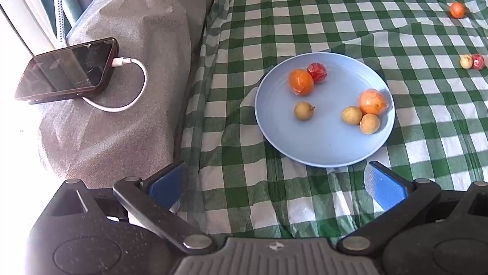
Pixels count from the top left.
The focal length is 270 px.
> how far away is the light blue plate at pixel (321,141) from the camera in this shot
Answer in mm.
That's 360 mm.
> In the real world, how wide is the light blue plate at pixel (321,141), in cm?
roughly 19.8 cm
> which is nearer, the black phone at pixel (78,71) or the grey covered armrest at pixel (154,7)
It looks like the black phone is nearer.
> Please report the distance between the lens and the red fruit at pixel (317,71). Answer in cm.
I'd estimate 40.8 cm.
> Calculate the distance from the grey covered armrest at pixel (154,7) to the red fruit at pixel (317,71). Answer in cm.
It's about 26.3 cm.
